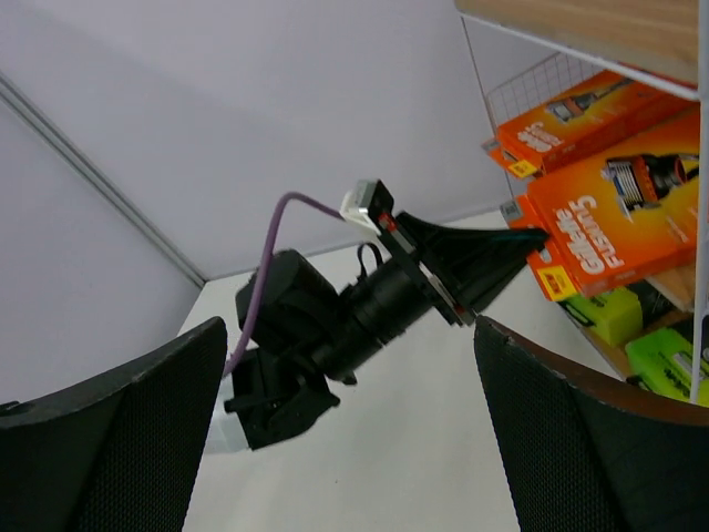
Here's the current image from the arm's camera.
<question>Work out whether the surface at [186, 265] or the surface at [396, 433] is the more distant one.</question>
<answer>the surface at [186, 265]</answer>
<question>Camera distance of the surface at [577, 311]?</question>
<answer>about 21.3 in</answer>
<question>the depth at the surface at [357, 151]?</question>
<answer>about 32.2 in</answer>
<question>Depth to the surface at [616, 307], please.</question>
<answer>about 19.6 in</answer>
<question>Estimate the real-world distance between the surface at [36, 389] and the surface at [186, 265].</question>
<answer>about 17.6 in</answer>
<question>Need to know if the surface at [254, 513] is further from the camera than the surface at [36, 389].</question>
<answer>no</answer>
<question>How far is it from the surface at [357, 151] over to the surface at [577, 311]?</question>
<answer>about 18.8 in</answer>
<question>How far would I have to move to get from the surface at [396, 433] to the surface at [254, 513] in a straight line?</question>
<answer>about 9.3 in</answer>
